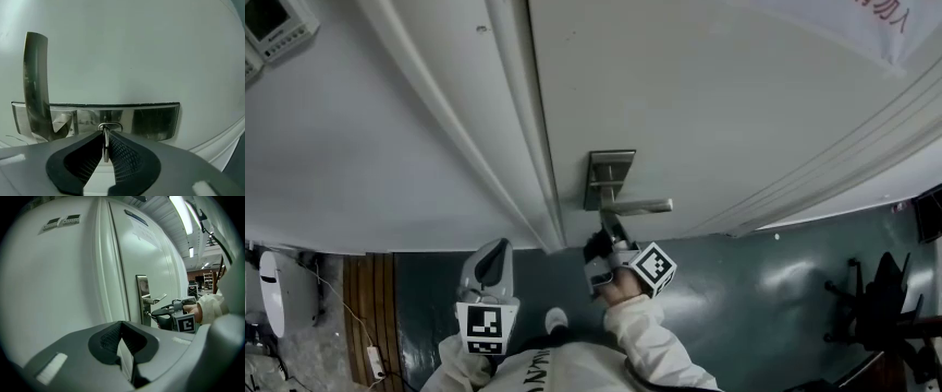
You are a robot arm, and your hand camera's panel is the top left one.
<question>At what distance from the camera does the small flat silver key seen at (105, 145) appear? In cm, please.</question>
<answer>Close to 10.2 cm.</answer>
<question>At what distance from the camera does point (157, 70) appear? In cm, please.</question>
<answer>Close to 14.4 cm.</answer>
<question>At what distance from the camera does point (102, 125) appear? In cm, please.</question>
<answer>Close to 13.6 cm.</answer>
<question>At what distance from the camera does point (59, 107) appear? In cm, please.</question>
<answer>Close to 11.9 cm.</answer>
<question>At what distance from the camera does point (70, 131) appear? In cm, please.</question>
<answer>Close to 12.4 cm.</answer>
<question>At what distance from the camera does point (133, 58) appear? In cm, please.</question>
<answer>Close to 13.3 cm.</answer>
